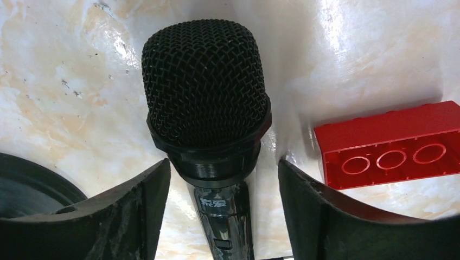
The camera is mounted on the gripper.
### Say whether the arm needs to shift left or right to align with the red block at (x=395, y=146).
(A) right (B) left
A

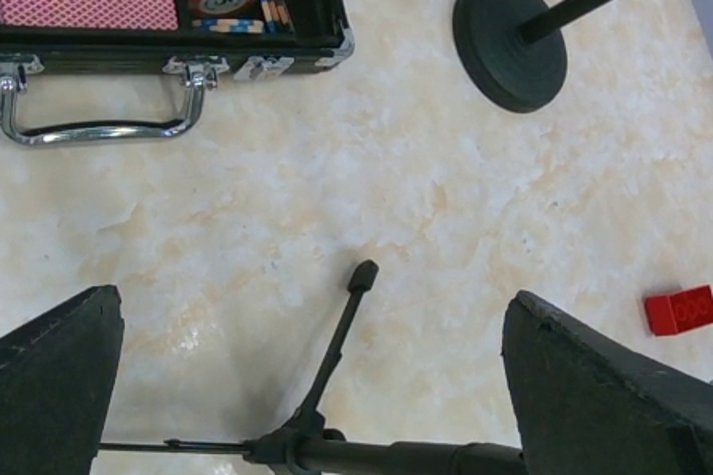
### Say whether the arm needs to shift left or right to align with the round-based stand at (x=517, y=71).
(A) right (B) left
A

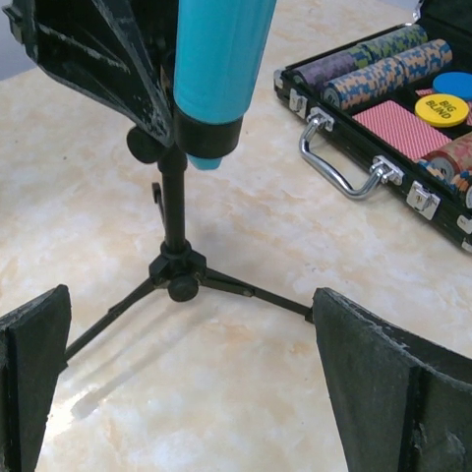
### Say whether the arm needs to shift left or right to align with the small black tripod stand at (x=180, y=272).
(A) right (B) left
B

